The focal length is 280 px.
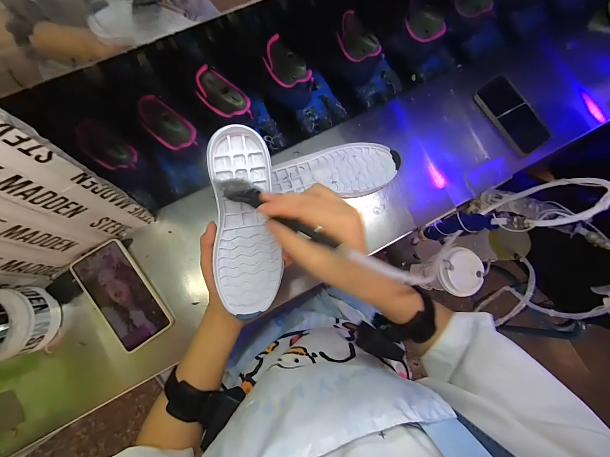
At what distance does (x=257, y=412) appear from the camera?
0.28 m

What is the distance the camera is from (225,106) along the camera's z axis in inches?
19.98

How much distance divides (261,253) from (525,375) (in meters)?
0.29

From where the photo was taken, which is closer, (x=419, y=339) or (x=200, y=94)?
(x=419, y=339)

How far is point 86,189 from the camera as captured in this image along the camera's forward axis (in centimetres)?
33.1

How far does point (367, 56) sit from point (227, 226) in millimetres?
428

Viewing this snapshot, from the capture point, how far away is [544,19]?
0.65 m

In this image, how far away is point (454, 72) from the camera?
0.60 metres

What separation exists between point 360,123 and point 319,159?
116 mm

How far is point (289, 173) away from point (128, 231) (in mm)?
287

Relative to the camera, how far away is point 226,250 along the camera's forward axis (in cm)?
34.1

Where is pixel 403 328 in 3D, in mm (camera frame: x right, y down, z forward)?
(117, 118, 329)

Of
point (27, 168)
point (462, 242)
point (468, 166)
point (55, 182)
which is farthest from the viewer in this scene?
point (462, 242)

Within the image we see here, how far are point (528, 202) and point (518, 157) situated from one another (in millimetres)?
147

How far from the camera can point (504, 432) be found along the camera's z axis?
21.4 cm

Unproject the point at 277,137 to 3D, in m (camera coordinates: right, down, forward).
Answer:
(-0.055, -0.180, 0.553)

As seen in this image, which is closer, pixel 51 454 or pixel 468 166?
pixel 468 166

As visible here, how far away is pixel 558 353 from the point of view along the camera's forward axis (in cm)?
125.3

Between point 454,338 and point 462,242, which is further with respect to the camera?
point 462,242

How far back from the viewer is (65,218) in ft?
1.17

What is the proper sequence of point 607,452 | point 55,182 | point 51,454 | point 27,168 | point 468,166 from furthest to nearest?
1. point 51,454
2. point 468,166
3. point 55,182
4. point 27,168
5. point 607,452

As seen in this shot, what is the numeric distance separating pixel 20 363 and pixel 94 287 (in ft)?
0.75

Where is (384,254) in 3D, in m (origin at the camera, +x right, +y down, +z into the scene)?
(0.202, 0.067, 0.707)
